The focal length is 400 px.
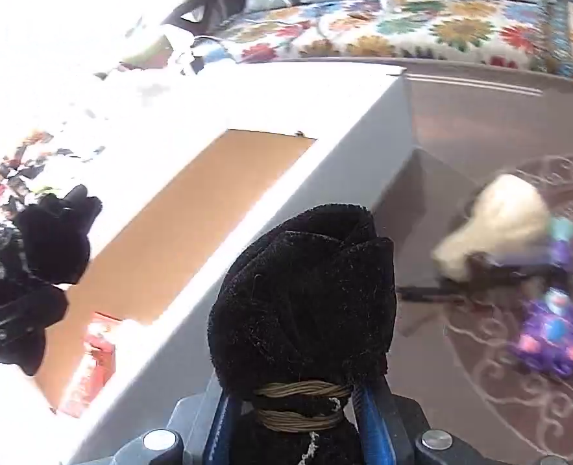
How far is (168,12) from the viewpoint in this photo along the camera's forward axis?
52.83 inches

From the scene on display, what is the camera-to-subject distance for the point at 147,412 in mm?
230

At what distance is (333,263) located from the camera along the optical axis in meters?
0.096

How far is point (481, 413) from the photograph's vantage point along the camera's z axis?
22.6cm

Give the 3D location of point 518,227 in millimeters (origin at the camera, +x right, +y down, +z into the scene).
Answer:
(180, -7, 274)

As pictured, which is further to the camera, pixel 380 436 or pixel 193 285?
pixel 193 285

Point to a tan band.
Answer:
(300,422)

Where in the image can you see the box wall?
[275,219]

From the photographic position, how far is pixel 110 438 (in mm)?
208

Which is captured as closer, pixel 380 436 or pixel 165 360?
pixel 380 436

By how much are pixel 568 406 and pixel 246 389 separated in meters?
0.241

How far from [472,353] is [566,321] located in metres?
0.075

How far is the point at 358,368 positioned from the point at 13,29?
185.4 centimetres

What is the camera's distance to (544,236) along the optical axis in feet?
0.883

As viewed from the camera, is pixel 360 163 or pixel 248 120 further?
pixel 248 120

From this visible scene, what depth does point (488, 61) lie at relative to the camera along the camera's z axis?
74.0 cm

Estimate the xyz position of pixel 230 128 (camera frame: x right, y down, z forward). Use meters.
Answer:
(-0.087, -0.165, 0.610)

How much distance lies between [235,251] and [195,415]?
179 mm

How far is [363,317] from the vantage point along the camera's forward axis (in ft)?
0.315

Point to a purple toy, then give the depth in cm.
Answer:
(551, 339), 22.3 cm
